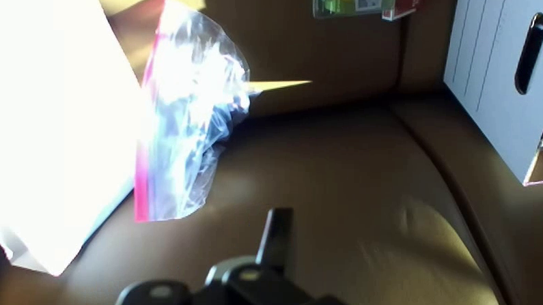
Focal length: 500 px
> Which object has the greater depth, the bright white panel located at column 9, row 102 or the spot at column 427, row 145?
spot at column 427, row 145
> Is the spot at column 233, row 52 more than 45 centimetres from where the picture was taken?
yes
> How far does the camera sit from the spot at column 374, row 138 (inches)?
30.4
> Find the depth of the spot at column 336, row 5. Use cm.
66.8
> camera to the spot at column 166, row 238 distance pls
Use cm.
61.2
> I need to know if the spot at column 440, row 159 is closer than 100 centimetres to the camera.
yes
